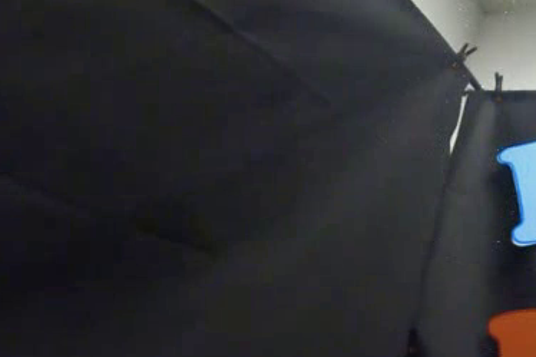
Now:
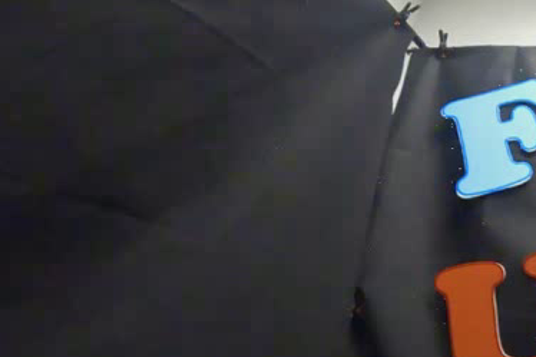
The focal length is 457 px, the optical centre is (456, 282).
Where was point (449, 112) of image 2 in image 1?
[505, 158]
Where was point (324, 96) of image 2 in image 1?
[386, 138]
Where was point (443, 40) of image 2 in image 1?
[499, 83]
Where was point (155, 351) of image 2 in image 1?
out of view
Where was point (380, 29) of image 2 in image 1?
[439, 70]
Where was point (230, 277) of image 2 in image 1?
[290, 313]
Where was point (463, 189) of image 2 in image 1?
[518, 237]
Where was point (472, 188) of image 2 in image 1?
[527, 236]
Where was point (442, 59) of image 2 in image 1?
[497, 102]
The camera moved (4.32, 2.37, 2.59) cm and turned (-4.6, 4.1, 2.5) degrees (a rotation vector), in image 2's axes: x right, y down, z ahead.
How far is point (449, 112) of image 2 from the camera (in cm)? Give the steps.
Same point in image 1: (505, 158)
Lens distortion: too large to triangulate
Depth ≈ 107.0 cm
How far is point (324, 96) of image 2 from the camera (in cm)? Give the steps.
Same point in image 1: (386, 138)
Lens distortion: too large to triangulate
Depth ≈ 85.5 cm
